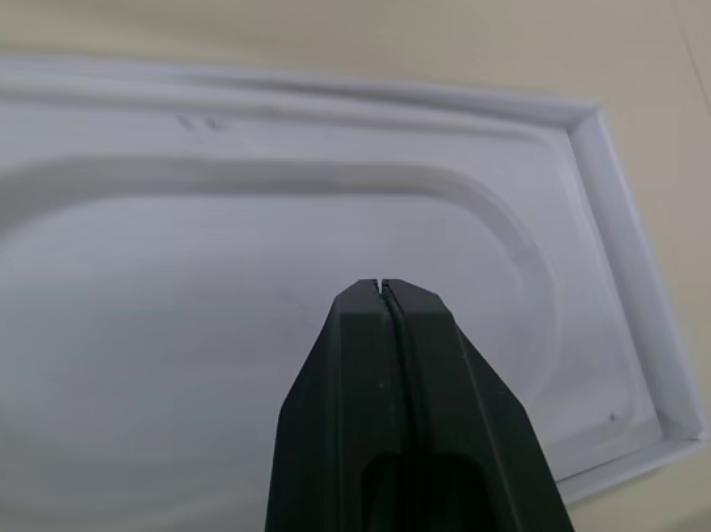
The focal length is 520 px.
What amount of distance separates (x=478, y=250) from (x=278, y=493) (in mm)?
92

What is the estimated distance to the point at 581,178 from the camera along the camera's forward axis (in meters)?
0.16

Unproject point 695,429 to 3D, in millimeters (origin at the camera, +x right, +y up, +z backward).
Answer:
(96, -46, -149)

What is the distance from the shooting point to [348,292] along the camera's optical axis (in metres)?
0.09

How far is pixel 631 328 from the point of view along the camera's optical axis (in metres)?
0.15

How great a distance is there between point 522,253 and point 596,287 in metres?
0.03

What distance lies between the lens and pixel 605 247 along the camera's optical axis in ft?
0.49

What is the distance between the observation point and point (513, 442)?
64 millimetres

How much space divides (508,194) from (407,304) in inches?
2.87

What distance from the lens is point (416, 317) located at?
0.08 meters

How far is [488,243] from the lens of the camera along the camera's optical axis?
0.448 ft

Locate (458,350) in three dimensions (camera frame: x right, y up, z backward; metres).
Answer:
(0.014, -0.012, -0.072)

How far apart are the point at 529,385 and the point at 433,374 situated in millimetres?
77

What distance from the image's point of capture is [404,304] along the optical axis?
0.271 ft

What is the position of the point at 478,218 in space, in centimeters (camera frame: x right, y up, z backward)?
(3.2, 1.3, -13.7)

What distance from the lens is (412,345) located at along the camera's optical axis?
7.2 centimetres
